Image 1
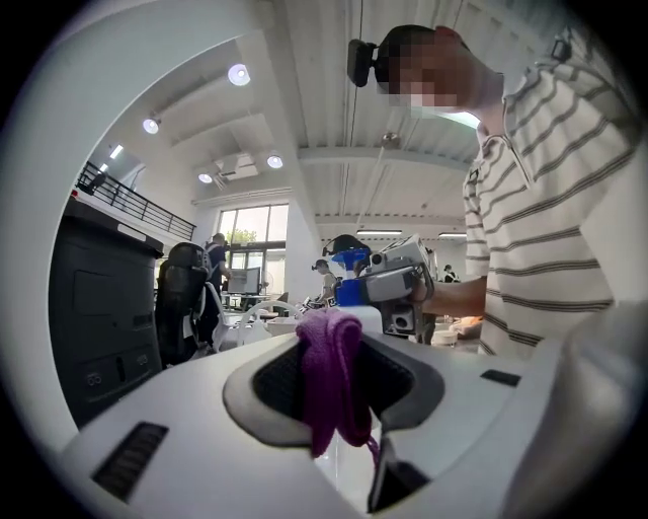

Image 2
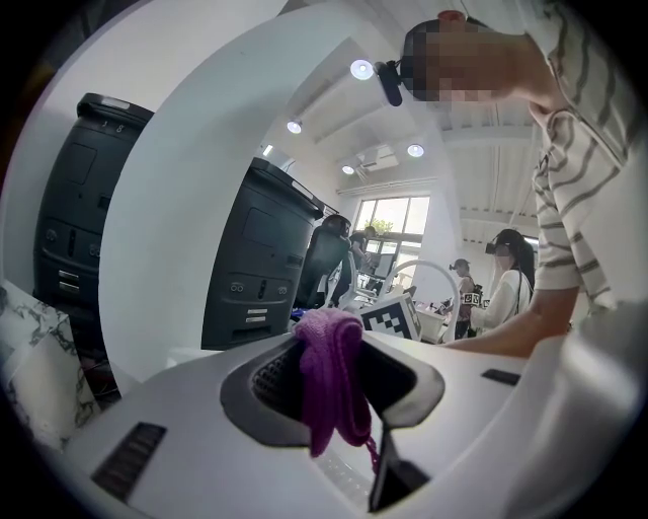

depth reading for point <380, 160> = 4.96 metres
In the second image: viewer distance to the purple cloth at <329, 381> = 0.08 metres
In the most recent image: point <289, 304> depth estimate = 0.82 metres
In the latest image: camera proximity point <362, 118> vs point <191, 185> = point <191, 185>
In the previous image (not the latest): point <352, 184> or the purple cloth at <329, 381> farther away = point <352, 184>
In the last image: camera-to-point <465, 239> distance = 3.48 metres
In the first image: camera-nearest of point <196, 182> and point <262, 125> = point <262, 125>
